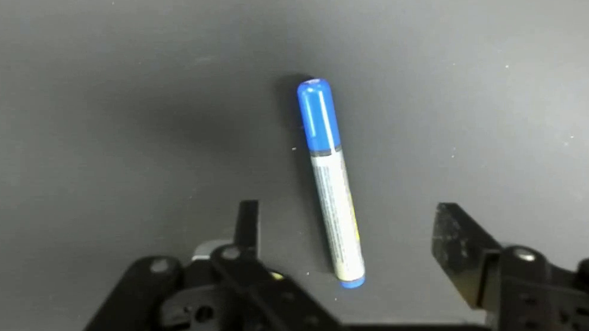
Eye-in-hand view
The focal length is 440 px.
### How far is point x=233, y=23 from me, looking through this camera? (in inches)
Looks like 8.8 in.

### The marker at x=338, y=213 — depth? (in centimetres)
Its depth is about 25.7 cm.

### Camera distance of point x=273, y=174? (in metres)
The camera is 0.256 m from point x=273, y=174.

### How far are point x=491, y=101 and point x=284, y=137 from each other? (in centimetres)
Roughly 12.5 cm.

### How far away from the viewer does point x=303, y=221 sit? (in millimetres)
About 270 mm from the camera.

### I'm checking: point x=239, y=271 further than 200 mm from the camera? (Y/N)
N

